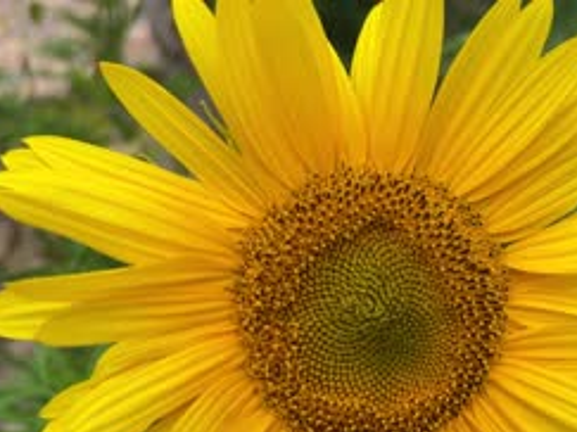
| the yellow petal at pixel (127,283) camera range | 416 mm |
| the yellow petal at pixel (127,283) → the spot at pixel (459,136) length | 86 mm |
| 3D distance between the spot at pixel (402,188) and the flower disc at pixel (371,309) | 30 mm |
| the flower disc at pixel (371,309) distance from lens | 450 mm |
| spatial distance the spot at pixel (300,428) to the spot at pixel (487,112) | 88 mm |
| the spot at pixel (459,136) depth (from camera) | 439 mm |
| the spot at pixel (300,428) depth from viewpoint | 449 mm |
